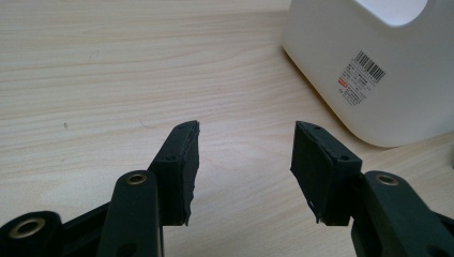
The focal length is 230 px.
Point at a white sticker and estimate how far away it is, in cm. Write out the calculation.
Location: (360, 77)
Edges: (342, 95), (375, 63)
Apparent size = √((375 - 342)² + (95 - 63)²) = 46 px
True size ≈ 3.4 cm
Depth = focal length × true size / apparent size = 230 × 3.4 / 46 = 17.0 cm
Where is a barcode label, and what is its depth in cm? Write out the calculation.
Location: (373, 69)
Edges: (357, 54), (381, 78)
Apparent size = √((381 - 357)² + (78 - 54)²) = 34 px
True size ≈ 2.3 cm
Depth = focal length × true size / apparent size = 230 × 2.3 / 34 = 15.6 cm
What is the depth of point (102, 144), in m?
0.160
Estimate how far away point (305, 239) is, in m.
0.141
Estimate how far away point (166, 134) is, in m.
0.172
